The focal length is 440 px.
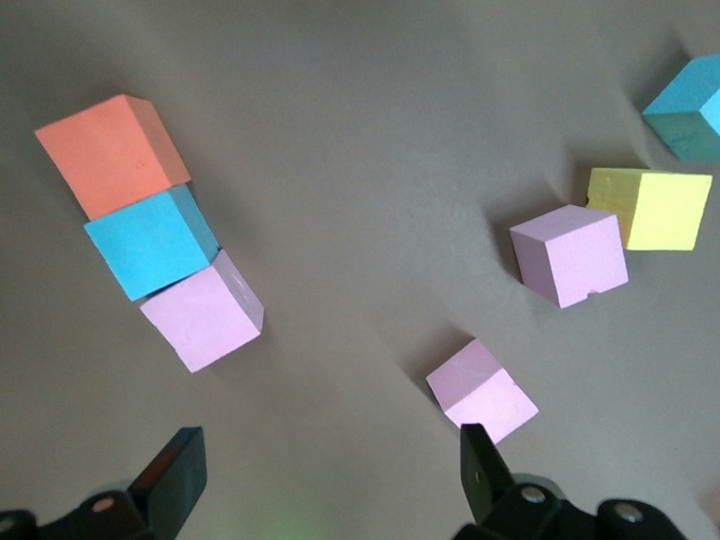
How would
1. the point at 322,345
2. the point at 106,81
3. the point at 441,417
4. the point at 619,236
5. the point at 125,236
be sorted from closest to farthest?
the point at 125,236
the point at 106,81
the point at 619,236
the point at 322,345
the point at 441,417

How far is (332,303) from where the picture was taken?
0.382 m

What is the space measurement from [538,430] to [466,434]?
364 millimetres

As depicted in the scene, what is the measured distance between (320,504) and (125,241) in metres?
0.321

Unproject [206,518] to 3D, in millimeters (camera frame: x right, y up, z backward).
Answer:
(-155, -244, -428)

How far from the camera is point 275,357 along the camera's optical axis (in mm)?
390

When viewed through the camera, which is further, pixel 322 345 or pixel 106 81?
pixel 322 345

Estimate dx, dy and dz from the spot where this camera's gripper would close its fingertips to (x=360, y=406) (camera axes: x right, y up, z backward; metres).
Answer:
(0.009, -0.069, -0.252)

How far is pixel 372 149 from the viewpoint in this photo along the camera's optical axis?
350 mm

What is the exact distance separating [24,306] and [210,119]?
0.215 m

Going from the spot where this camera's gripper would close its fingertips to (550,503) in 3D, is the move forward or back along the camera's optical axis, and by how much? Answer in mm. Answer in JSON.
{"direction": "back", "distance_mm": 64}

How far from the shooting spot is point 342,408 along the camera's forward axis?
16.28 inches

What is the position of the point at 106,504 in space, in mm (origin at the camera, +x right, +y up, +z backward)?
(-60, -55, -101)

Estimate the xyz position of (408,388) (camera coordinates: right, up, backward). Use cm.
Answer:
(4.4, -11.2, -41.7)

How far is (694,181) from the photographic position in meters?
0.329

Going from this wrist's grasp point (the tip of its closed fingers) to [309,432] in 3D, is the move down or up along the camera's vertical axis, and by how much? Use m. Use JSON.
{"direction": "down", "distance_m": 0.094}

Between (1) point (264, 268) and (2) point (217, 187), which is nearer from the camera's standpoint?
(2) point (217, 187)

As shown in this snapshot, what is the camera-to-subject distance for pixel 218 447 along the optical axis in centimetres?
40.8

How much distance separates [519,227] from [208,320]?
265mm

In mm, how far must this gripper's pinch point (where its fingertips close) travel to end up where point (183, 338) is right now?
189

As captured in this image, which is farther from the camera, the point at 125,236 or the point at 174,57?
the point at 174,57

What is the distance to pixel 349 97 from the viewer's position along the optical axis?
33.7 cm

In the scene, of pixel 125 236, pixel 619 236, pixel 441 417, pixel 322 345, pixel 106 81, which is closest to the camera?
pixel 125 236

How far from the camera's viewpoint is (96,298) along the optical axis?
0.355m

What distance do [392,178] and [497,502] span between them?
28.4 cm

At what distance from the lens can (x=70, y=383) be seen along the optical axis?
0.372 m
